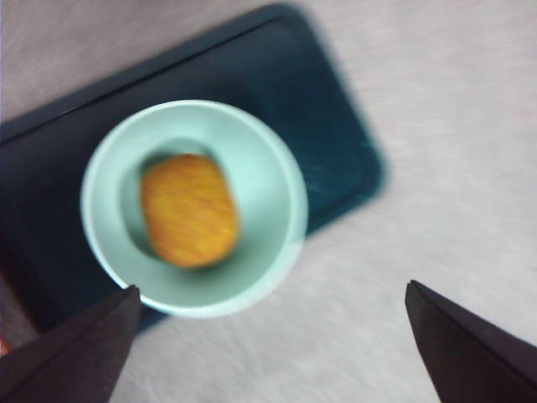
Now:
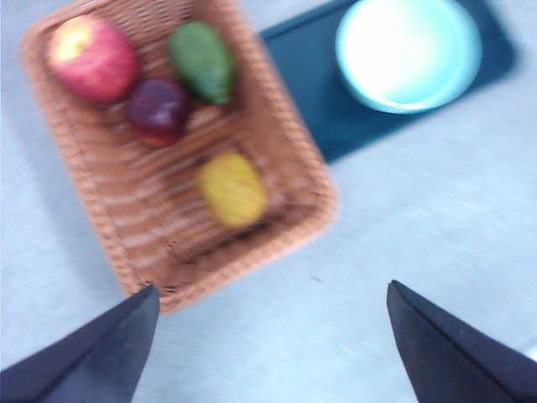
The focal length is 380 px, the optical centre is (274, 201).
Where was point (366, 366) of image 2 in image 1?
out of view
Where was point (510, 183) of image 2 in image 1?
[369, 352]
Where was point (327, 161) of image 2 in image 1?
hidden
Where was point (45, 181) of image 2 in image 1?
out of view
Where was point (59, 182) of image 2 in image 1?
out of view
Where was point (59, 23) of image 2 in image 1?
out of view
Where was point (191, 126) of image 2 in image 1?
out of view
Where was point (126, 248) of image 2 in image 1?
out of view
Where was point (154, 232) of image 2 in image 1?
out of view
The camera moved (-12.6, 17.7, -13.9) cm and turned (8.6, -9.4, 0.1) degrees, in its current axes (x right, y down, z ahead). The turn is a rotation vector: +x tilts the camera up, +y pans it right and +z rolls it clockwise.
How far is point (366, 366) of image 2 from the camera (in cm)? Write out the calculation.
Match in image 1: out of view, so can't triangulate
Depth ≈ 36.7 cm
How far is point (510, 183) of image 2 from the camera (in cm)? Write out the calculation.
Match in image 1: (369, 352)
Lens distortion: small
Without the rotation = (369, 352) rotated by (-8.6, 9.4, -0.1) degrees = (450, 435)
Parallax in y = 435 - 183 = 252 px
Pixels from centre = 435 - 201 = 234 px
Depth = (focal length * move down - pixels from centre * move ahead) / parallax = (380 * 17.7 - 234 * (-13.9)) / 252 = (6726 - (-3252.6)) / 252 = 9978.6 / 252 = 39.6 cm
